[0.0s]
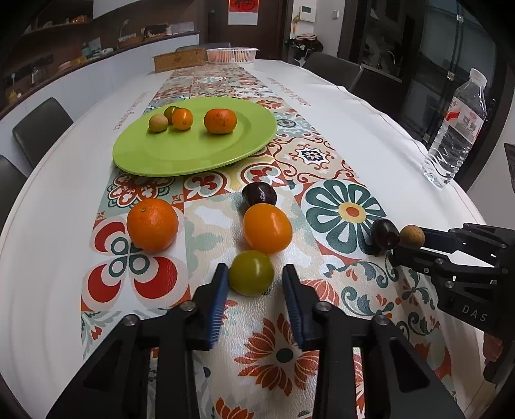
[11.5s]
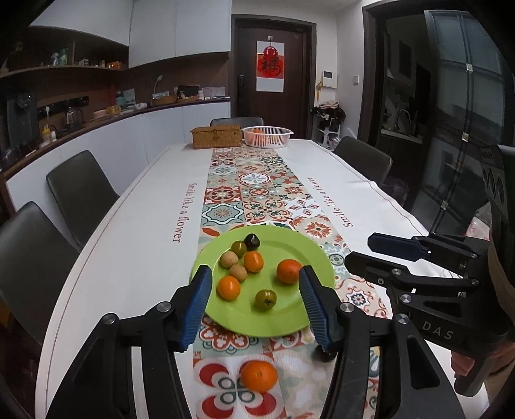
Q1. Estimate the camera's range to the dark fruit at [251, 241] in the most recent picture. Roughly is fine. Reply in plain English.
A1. Measured from the camera, the dark fruit at [251, 241] in the most recent picture is 0.33m away.

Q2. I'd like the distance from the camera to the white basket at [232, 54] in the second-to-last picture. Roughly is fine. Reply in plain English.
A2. The distance from the camera to the white basket at [232, 54] in the second-to-last picture is 0.66m.

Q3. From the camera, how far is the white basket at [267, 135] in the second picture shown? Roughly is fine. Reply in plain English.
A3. The image puts the white basket at [267, 135] in the second picture shown at a depth of 0.87m.

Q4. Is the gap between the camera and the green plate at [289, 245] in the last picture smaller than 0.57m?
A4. yes

